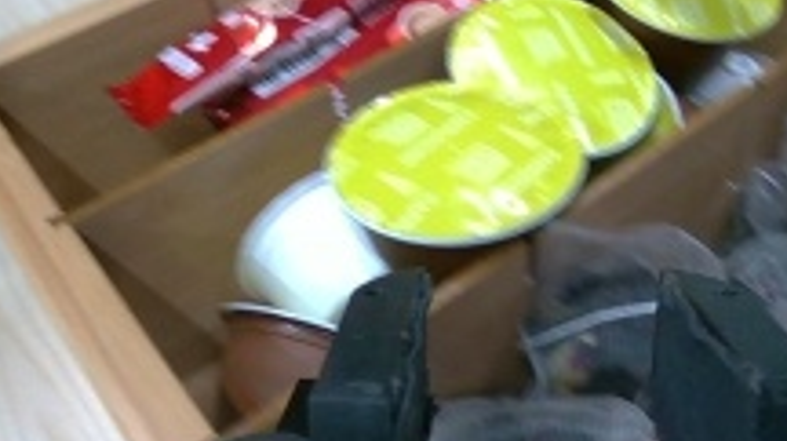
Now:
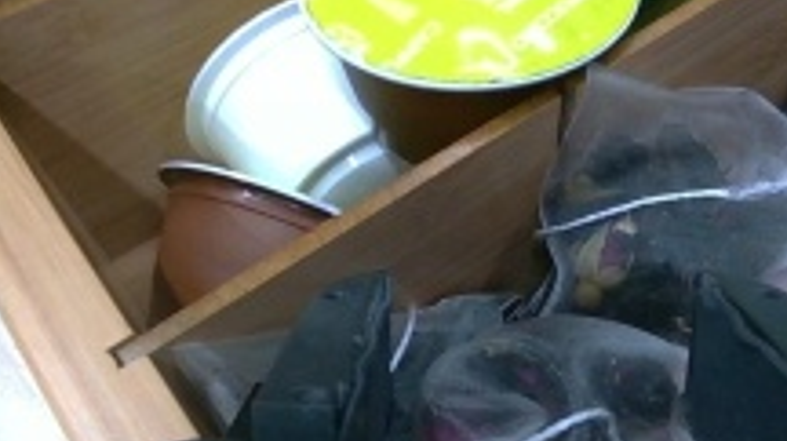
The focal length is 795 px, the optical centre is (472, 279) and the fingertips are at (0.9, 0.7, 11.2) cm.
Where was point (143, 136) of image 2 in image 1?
[204, 284]
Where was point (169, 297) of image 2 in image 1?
[232, 411]
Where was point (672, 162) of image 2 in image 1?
[620, 286]
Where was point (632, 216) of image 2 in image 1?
[593, 331]
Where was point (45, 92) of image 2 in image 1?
[133, 255]
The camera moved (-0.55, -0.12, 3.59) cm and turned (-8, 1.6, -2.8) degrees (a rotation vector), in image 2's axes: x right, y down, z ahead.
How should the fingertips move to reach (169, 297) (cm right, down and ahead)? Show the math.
Match in image 1: (232, 411)
Lens distortion: small
Corrected for the turn = (232, 411) rotated by (8, -1.6, 2.8) degrees = (207, 287)
Parallax in x = 207 - 169 = 38 px
Pixels from centre = 207 - 472 = -265 px
Depth = (focal length * move right - pixels from centre * move ahead) / parallax = (795 * (-0.55) - (-265) * 3.59) / 38 = (-437.25 - (-951.35)) / 38 = 514.1 / 38 = 13.5 cm
Right of the camera = (x - centre x) * depth / focal length = (169 - 472) * 13.5 / 795 = -5.1 cm
Down from the camera = (y - centre y) * depth / focal length = (297 - 279) * 13.5 / 795 = 0.3 cm
Offset = (right, down, depth) - fingertips = (-5.1, 0.3, 13.5) - (0.9, 0.7, 11.2) = (-6.0, -0.4, 2.3) cm
Between the fingers? no
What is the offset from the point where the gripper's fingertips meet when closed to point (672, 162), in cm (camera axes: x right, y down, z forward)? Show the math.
Match in image 1: (620, 286)
Lens distortion: small
Corrected for the turn = (620, 286) rotated by (8, -1.6, 2.8) degrees = (600, 181)
Parallax in x = 600 - 672 = -72 px
Pixels from centre = 600 - 472 = 128 px
Depth = (focal length * move right - pixels from centre * move ahead) / parallax = (795 * (-0.55) - 128 * 3.59) / (-72) = (-437.25 - 459.52) / (-72) = -896.77 / (-72) = 12.5 cm
Right of the camera = (x - centre x) * depth / focal length = (672 - 472) * 12.5 / 795 = 3.1 cm
Down from the camera = (y - centre y) * depth / focal length = (162 - 279) * 12.5 / 795 = -1.8 cm
Offset = (right, down, depth) - fingertips = (3.1, -1.8, 12.5) - (0.9, 0.7, 11.2) = (2.2, -2.5, 1.3) cm
Between the fingers? no
